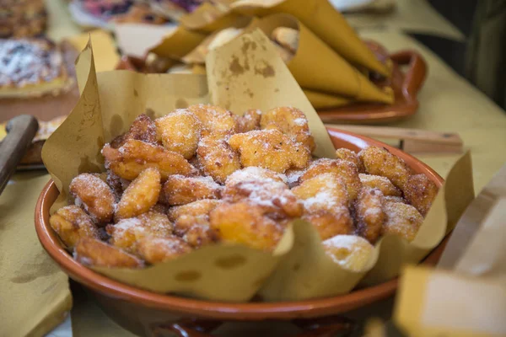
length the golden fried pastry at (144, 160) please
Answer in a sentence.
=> My estimate is 0.074 m.
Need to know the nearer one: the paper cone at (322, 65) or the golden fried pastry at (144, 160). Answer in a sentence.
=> The nearer one is the golden fried pastry.
